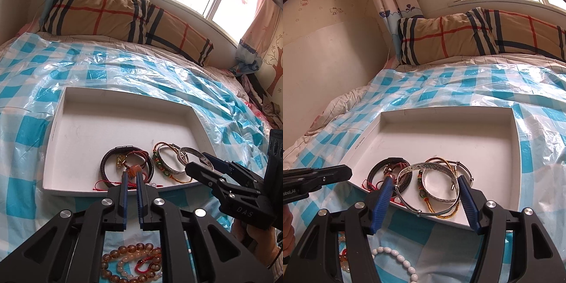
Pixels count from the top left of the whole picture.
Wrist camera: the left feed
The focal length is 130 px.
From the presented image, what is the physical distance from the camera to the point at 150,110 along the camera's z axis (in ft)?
0.963

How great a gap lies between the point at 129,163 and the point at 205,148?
0.175 meters

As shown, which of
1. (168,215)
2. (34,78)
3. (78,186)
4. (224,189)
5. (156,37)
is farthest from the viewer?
(156,37)

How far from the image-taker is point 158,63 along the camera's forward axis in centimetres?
56.5

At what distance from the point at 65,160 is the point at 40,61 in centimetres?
39.4

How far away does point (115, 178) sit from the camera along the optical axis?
18.1cm

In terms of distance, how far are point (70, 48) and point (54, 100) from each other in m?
0.387

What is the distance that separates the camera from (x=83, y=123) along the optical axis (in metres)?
0.215

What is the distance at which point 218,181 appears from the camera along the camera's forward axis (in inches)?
4.94

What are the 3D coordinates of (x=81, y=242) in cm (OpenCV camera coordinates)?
(-2.5, 4.5, 4.2)

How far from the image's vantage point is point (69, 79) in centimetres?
29.3

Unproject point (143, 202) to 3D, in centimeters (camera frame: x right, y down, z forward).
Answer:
(0.2, 3.9, 7.9)

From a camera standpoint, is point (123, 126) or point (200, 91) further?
point (200, 91)

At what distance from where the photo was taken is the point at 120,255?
0.386 feet

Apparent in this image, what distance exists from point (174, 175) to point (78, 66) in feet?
1.346

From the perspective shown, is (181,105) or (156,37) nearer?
(181,105)

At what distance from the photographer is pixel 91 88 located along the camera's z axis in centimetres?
22.2
